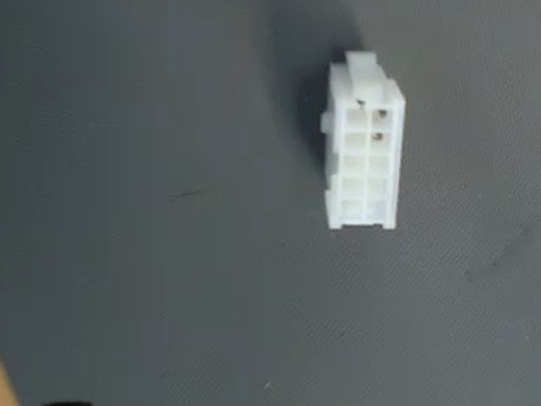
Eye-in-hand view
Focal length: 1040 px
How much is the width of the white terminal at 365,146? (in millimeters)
13 millimeters
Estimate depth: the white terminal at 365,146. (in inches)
7.0 inches
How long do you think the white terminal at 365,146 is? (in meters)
0.032 meters
